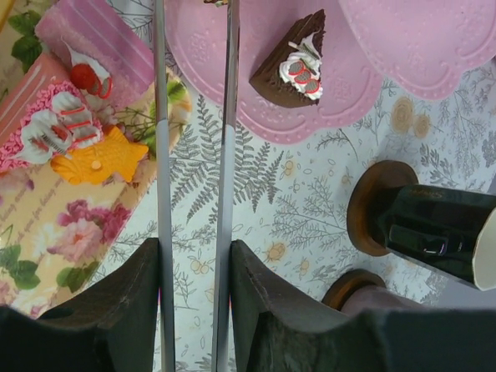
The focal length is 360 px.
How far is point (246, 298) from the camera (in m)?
0.101
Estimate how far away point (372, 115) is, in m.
0.369
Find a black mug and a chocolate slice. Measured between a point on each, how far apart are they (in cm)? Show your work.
Black mug: pixel (452, 229), depth ≈ 29.7 cm
Chocolate slice: pixel (278, 92), depth ≈ 27.4 cm
Difference in the image plane ≈ 18.4 cm
Depth difference = 29.7 − 27.4 = 2.3 cm
Total distance = √(difference in the image plane² + depth difference²) = √(18.4² + 2.3²) = 18.5 cm
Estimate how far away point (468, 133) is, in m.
0.459
